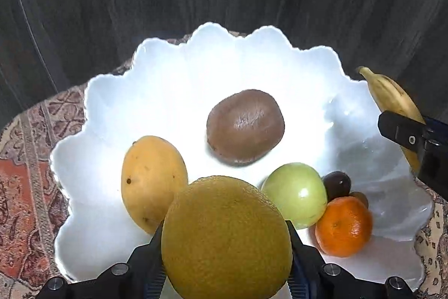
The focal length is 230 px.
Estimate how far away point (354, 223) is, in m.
0.140
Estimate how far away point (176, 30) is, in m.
0.319
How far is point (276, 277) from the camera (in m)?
0.077
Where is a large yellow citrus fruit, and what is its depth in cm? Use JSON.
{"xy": [226, 243], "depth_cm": 7.4}
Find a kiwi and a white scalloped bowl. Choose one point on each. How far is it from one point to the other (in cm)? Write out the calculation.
Kiwi: pixel (245, 126), depth ≈ 16.3 cm
White scalloped bowl: pixel (160, 68), depth ≈ 18.6 cm
Gap in the image plane ≈ 9.2 cm
Depth gap = 18.6 - 16.3 = 2.3 cm
Distance = √(gap in the image plane² + depth gap²) = √(9.2² + 2.3²) = 9.5 cm
